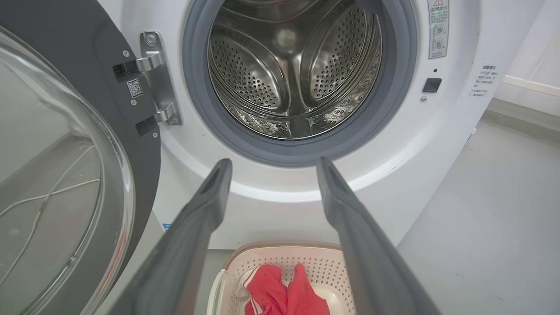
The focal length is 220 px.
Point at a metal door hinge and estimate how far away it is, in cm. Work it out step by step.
Location: (150, 64)
Edges: (144, 32), (166, 122)
Span in the image = sqrt((166 - 144)^2 + (122 - 32)^2) = 93 px
Physical span: about 12.8 cm
Distance from the camera = focal length * physical span / span in the image = 220 * 12.8 / 93 = 30.3 cm
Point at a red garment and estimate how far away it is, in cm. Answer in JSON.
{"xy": [277, 300], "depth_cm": 43.2}
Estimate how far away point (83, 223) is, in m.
0.254
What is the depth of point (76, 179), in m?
0.235
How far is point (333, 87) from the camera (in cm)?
76.0
